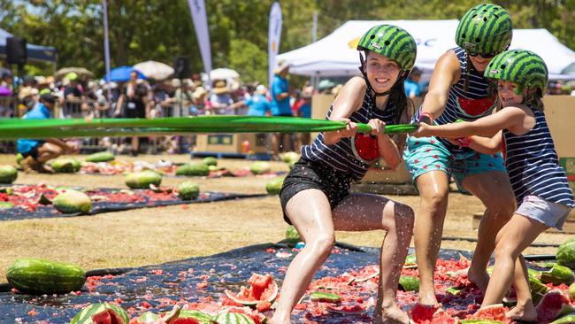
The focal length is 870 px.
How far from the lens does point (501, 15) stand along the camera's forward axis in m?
5.84

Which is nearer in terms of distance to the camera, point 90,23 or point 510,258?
point 510,258

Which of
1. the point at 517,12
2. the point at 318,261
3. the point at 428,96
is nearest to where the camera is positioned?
the point at 318,261

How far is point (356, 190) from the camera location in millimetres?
14219

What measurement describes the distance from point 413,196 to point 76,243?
6883 mm

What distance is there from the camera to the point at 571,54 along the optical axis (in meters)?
18.2

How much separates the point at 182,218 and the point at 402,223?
20.5ft

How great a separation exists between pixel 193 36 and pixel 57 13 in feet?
27.5

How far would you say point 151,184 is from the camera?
14.2m

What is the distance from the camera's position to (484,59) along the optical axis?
588cm

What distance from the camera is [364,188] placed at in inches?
556

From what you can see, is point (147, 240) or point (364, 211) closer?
point (364, 211)

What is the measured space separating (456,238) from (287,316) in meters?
4.95

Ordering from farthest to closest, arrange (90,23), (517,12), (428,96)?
1. (90,23)
2. (517,12)
3. (428,96)

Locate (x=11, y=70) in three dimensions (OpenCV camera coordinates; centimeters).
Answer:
(-812, -269, 2570)

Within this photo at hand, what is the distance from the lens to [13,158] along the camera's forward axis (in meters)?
21.5

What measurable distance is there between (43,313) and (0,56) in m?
22.3

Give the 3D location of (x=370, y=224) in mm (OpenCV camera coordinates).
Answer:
(480, 362, 5074)

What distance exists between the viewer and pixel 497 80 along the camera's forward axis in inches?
216

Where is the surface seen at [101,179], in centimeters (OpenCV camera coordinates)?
(-354, 33, 1666)

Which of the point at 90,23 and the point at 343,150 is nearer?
the point at 343,150

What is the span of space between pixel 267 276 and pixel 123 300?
3.29 feet

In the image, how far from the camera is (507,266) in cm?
519
